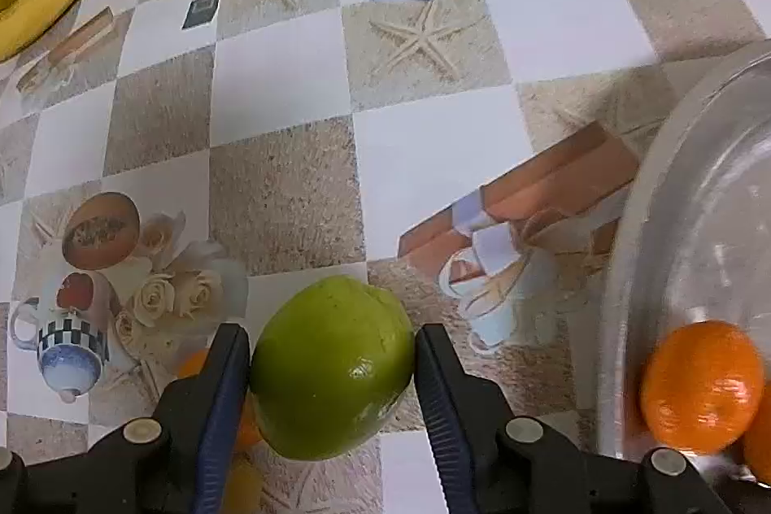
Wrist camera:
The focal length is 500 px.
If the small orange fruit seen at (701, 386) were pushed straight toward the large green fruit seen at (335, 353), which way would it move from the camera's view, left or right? left
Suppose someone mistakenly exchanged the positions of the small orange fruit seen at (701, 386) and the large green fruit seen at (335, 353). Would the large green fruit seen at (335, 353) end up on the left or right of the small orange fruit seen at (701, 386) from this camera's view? right
